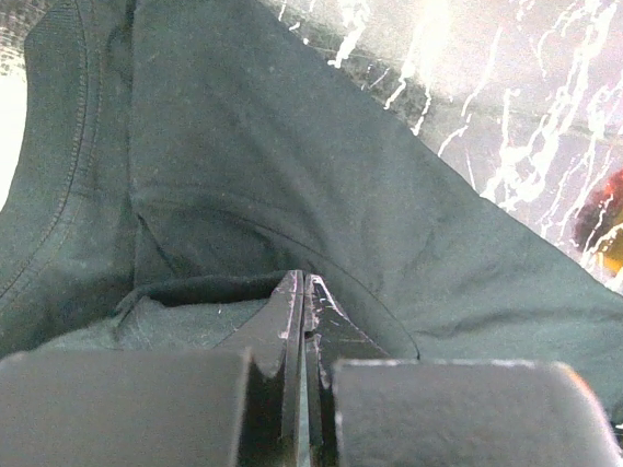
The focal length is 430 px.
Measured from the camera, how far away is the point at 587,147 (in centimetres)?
32.5

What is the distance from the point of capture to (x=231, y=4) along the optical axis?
0.189 m

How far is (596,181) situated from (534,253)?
8.4 centimetres

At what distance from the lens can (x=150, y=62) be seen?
184 millimetres

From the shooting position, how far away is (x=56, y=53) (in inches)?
6.75

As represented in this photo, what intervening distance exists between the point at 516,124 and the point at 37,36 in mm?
275

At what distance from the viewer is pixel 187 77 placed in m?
0.193

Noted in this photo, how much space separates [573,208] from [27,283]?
1.246 feet

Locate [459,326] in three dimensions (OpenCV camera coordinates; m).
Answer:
(0.114, 0.072, 0.329)

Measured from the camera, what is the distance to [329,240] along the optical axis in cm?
24.9

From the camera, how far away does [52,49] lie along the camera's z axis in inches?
6.71

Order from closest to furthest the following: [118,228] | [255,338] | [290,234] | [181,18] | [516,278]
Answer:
[255,338] < [181,18] < [118,228] < [290,234] < [516,278]

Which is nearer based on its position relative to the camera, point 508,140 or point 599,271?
point 508,140

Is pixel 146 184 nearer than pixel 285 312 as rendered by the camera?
No

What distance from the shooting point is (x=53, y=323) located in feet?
0.691

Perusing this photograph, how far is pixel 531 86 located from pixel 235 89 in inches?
7.87

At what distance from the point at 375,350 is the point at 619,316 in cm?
44.8

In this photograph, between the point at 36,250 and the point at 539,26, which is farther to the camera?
the point at 539,26

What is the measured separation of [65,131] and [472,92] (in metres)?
0.226

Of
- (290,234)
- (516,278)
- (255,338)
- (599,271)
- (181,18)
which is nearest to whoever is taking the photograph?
(255,338)

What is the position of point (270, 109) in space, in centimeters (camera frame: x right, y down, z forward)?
(-2.0, -6.1, 20.9)

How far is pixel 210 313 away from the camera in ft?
0.710

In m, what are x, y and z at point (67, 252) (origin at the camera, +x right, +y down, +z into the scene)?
(-0.116, 0.009, 0.201)
